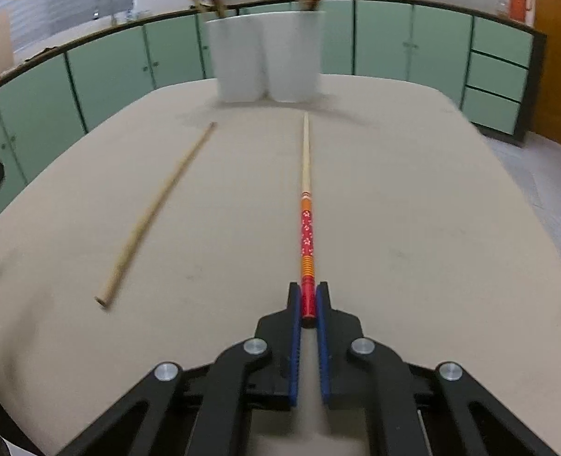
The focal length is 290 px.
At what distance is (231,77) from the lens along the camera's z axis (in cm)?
34.2

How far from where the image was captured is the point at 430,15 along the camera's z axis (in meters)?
1.11

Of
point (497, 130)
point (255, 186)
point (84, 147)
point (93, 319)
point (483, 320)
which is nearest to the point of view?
point (483, 320)

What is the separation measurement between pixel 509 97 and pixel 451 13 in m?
0.61

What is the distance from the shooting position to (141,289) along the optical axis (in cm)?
14.2

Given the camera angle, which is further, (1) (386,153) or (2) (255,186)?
(1) (386,153)

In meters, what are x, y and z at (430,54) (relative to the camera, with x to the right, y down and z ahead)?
(0.858, -1.031, 1.276)

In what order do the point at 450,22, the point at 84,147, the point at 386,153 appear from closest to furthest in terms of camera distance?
the point at 386,153, the point at 84,147, the point at 450,22

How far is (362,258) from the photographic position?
0.15m

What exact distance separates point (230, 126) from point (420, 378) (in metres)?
0.29

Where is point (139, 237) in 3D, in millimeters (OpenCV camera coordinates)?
(-95, 7, 174)

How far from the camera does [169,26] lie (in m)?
1.33

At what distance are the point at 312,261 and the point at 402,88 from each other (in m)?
0.38

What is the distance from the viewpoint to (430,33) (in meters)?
1.19

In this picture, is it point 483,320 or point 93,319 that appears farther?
point 93,319

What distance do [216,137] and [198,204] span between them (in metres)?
0.11

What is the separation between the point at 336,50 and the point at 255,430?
198.4 cm

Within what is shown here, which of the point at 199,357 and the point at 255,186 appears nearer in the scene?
the point at 199,357

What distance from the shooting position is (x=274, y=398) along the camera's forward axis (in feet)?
0.23

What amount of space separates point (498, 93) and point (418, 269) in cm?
177.1

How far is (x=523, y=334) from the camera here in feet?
0.31

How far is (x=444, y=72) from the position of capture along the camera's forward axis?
1.29 metres

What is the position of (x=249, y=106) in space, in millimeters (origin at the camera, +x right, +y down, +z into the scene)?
(-42, -155, 342)
